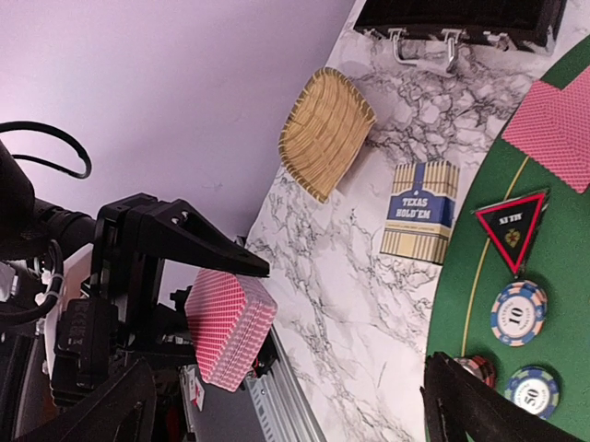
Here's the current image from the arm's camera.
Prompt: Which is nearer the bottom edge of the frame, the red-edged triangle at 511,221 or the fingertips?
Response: the fingertips

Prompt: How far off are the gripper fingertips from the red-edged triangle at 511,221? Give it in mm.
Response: 197

